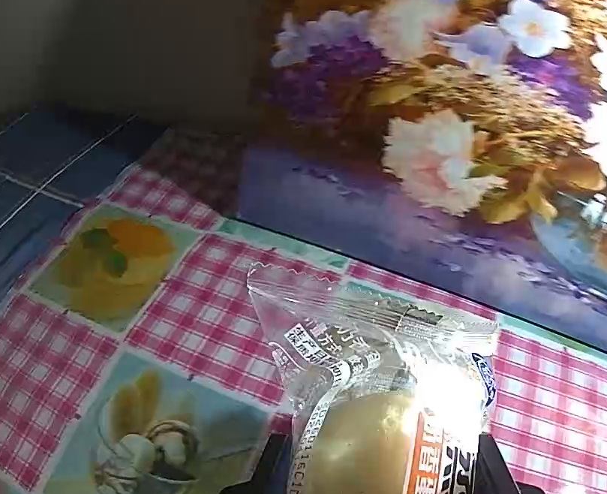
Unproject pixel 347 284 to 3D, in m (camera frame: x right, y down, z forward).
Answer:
(0.033, 0.029, 0.353)

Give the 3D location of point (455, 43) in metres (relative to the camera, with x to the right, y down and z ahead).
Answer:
(0.095, -0.140, 0.276)

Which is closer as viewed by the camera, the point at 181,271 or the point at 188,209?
the point at 181,271

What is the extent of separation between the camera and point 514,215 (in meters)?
0.305

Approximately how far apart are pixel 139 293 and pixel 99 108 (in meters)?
0.343

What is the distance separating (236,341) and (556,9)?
311 millimetres

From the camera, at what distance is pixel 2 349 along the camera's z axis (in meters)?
0.303

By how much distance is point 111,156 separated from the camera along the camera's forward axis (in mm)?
486

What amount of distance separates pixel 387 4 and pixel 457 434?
283 mm

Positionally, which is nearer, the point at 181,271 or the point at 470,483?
the point at 470,483

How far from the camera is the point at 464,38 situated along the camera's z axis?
0.272 m

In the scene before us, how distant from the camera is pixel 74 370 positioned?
0.967ft

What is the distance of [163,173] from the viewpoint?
460 millimetres

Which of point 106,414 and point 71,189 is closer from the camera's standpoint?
point 106,414

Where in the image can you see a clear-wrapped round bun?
[380, 489]

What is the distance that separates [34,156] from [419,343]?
1.823 feet

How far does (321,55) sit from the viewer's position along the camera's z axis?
317mm

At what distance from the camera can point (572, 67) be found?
9.77 inches
